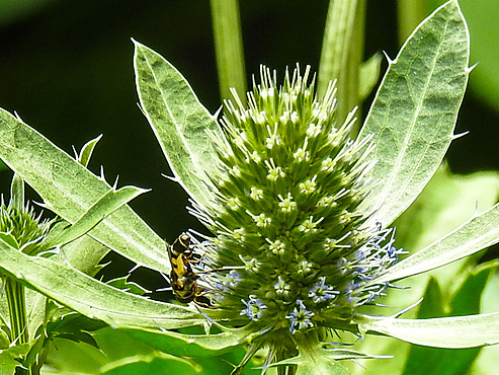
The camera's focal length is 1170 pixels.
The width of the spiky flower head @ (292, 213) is 15mm.
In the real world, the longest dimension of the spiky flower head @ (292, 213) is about 22mm.
